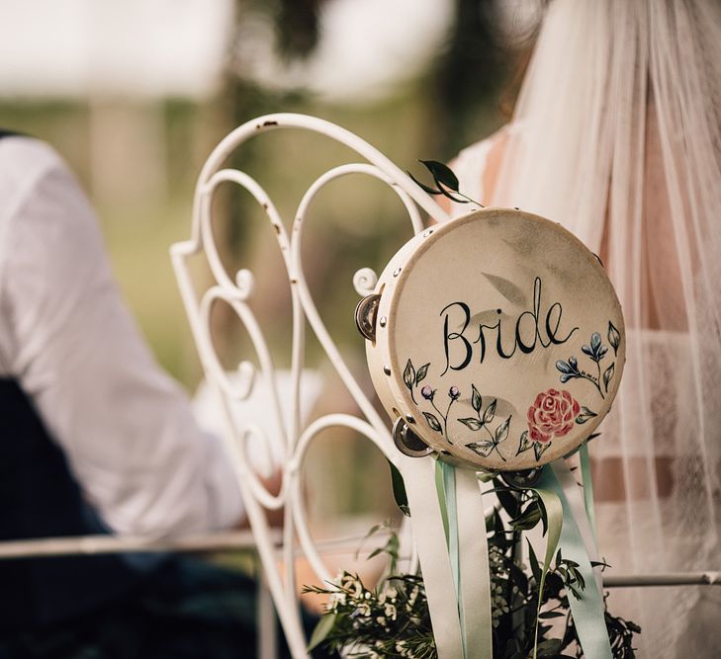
how long is the thing, the olive leaf sprig at (444, 183)
(Unit: centimeters)
6.5 cm end to end.
What distance separates the olive leaf sprig at (444, 183) from the camera? (Unit: centimeters)
Its depth is about 109.3 cm.
Could you tell me whether the hand painted tambourine at (495, 341) would fit into a gap 50 cm wide? True or false?
True.
Grasp planning: width of the olive leaf sprig at (444, 183)? (Unit: centimeters)
It measures about 2.4 cm.
Need depth of the hand painted tambourine at (495, 341) from the camera. (Unit: centimeters)
103.1 cm.
